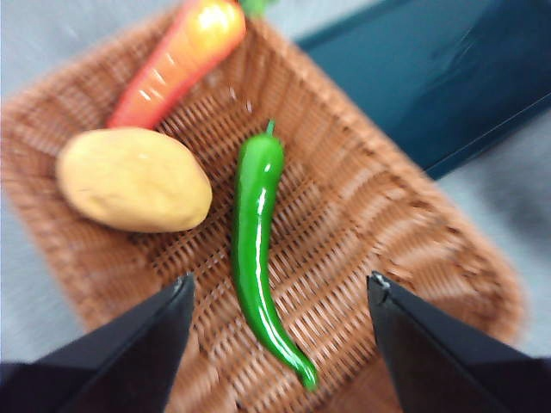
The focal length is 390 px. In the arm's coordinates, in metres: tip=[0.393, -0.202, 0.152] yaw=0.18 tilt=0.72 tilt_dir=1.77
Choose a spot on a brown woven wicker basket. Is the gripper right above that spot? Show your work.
Brown woven wicker basket: pixel (358, 211)
Where the gripper would land: (286, 318)
Error right in the picture ~ 0.049 m
Error up in the picture ~ 0.069 m
Picture right, in the arm's axes = (cos(yaw), sin(yaw)) = (cos(0.18), sin(0.18)) = (0.984, 0.179)
Picture up, in the arm's axes = (-sin(yaw), cos(yaw)) = (-0.179, 0.984)
Move = error right * picture right + error up * picture up = 0.049 * (0.984, 0.179) + 0.069 * (-0.179, 0.984) = (0.036, 0.077) m
Goal = tip + move = (0.393, -0.202) + (0.036, 0.077) = (0.429, -0.125) m
Distance to move = sqrt(0.036**2 + 0.077**2) = 0.085 m
Lined up (within 0.02 m)? 0.085 >= 0.02, so no
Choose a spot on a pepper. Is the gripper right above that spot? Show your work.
Pepper: pixel (261, 155)
Where the gripper would land: (286, 318)
Error right in the picture ~ -0.015 m
Error up in the picture ~ 0.100 m
Picture right, in the arm's axes = (cos(yaw), sin(yaw)) = (cos(0.18), sin(0.18)) = (0.984, 0.179)
Picture up, in the arm's axes = (-sin(yaw), cos(yaw)) = (-0.179, 0.984)
Move = error right * picture right + error up * picture up = -0.015 * (0.984, 0.179) + 0.100 * (-0.179, 0.984) = (-0.033, 0.096) m
Goal = tip + move = (0.393, -0.202) + (-0.033, 0.096) = (0.360, -0.106) m
Distance to move = sqrt((-0.033)**2 + 0.096**2) = 0.102 m
Lined up (within 0.02 m)? 0.102 >= 0.02, so no
